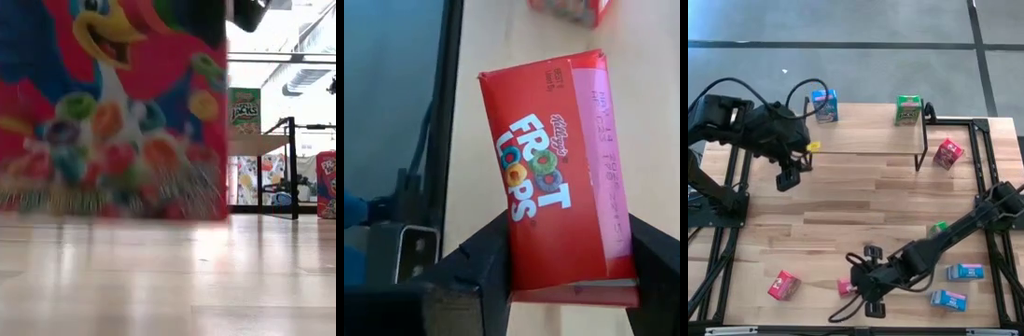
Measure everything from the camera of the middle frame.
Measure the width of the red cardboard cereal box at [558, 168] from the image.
Around 3.2 centimeters, I'd say.
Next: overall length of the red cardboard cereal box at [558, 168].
7.0 centimeters or so.
